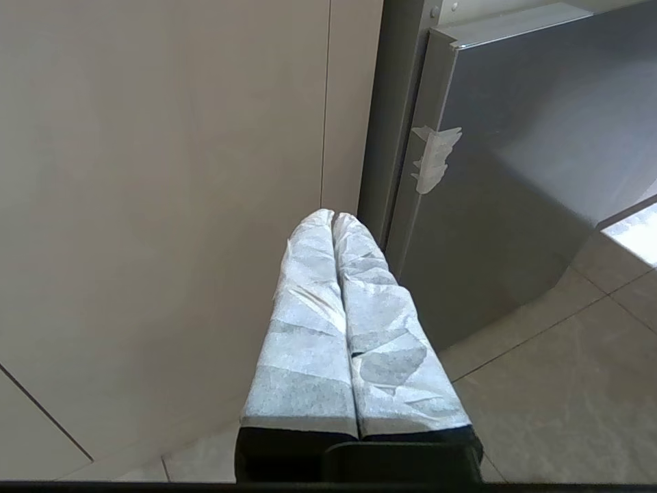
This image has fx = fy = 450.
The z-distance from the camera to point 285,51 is 18.4 in.
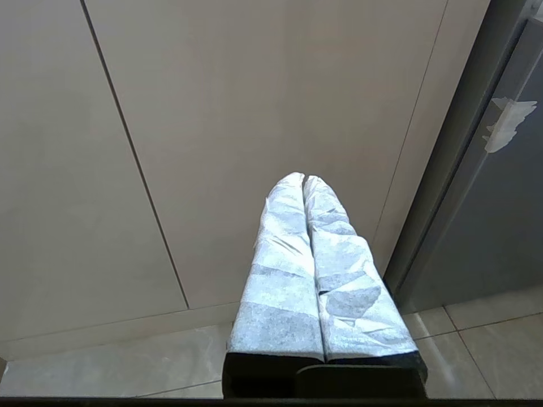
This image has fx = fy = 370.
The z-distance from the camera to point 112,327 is 37.4 in.
